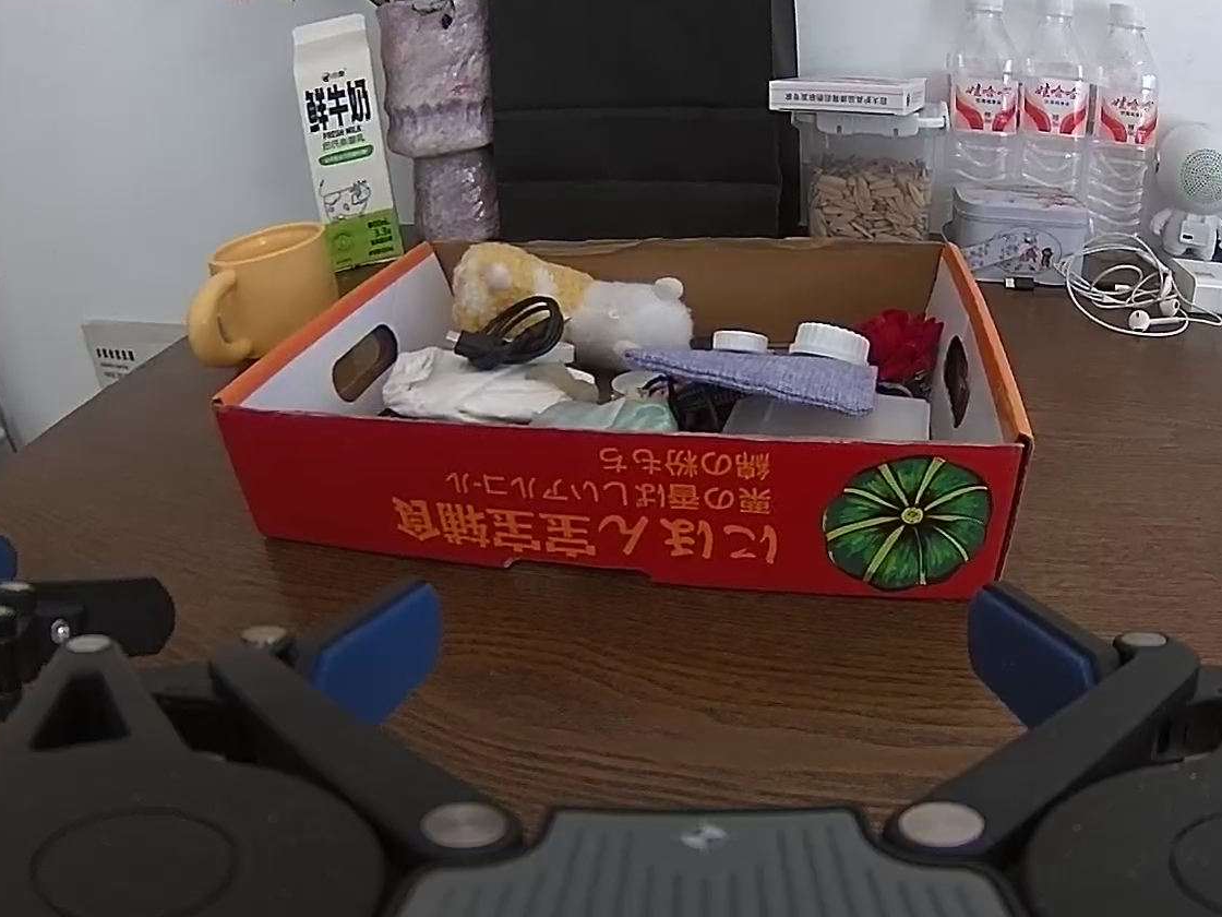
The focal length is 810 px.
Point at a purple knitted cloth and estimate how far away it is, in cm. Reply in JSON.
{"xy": [750, 378], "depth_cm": 30.4}
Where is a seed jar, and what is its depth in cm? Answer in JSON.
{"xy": [870, 181], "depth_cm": 60.2}
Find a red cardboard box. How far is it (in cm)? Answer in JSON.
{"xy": [597, 503], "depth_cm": 28.9}
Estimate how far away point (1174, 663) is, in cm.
7.6
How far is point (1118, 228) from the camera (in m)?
0.629
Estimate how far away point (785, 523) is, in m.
0.281
